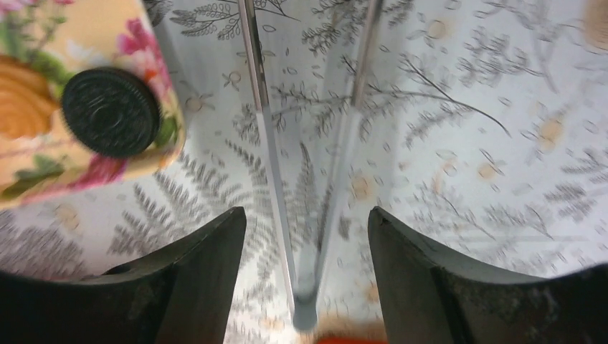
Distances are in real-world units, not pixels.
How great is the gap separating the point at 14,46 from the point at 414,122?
0.212 m

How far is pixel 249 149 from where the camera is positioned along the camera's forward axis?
0.592 ft

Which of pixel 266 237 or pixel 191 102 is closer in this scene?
pixel 191 102

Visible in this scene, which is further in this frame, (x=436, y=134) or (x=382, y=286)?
(x=436, y=134)

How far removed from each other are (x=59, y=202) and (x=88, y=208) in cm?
1.7

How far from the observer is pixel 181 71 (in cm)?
16.4

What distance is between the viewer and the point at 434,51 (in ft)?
0.543

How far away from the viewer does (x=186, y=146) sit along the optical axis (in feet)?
0.586

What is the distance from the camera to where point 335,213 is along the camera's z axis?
0.646 ft

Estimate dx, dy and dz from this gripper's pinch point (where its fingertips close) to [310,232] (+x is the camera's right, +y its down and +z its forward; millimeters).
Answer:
(3, 19, 52)

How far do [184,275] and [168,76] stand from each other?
0.409 ft

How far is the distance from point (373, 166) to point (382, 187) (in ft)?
0.049

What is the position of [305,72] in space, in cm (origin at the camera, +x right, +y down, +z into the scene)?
(-0.1, -5.5, 16.7)

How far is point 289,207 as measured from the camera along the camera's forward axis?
194mm

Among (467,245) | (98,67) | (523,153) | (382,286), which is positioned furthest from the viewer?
(467,245)

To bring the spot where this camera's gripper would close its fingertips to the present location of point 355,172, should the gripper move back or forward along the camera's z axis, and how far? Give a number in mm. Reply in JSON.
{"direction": "forward", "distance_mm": 39}

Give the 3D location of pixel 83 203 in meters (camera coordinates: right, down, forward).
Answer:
(-0.137, 0.017, 0.188)

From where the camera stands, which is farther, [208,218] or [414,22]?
[208,218]

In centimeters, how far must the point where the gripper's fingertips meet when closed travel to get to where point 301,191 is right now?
4.2

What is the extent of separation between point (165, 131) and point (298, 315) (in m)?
0.155

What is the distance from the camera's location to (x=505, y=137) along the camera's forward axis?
0.183m

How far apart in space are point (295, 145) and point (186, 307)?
116mm

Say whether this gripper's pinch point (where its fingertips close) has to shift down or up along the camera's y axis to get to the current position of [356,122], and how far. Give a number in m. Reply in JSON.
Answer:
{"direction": "up", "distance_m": 0.049}

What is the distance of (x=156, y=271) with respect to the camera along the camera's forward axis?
0.073 metres

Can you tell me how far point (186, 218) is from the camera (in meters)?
0.195

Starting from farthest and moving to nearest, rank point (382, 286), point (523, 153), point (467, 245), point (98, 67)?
point (467, 245) → point (523, 153) → point (98, 67) → point (382, 286)

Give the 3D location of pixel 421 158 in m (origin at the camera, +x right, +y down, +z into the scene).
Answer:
(0.069, -0.011, 0.186)
